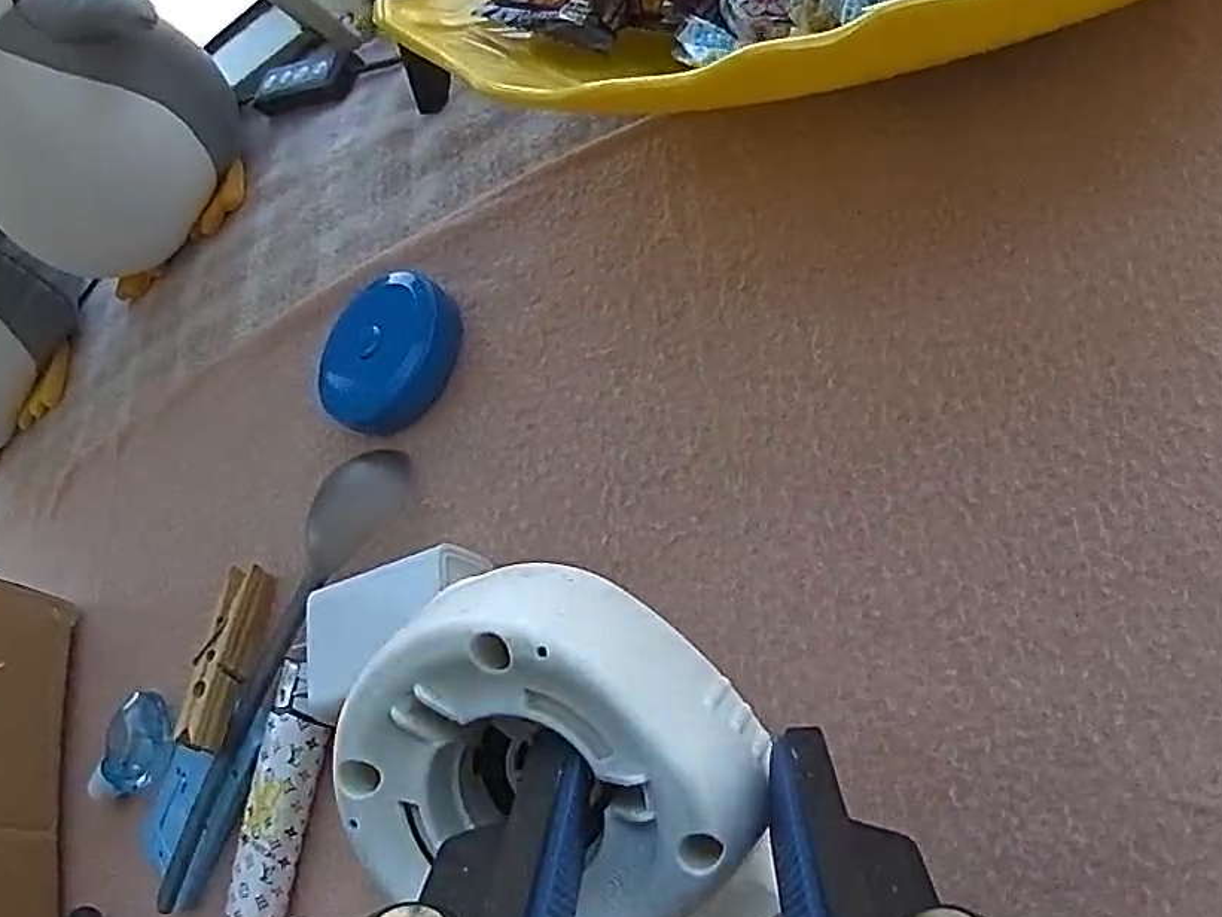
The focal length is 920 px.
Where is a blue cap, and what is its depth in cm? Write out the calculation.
Location: (386, 366)
Endpoints: (352, 428), (428, 277)
Size in pixels = sqrt((428 - 352)^2 + (428 - 277)^2) = 169 px
Physical size ≈ 4.9 cm
Distance = focal length * physical size / size in pixels = 920 * 4.9 / 169 = 26.7 cm
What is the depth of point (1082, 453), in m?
0.16
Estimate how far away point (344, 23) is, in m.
0.35
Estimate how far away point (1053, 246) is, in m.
0.18
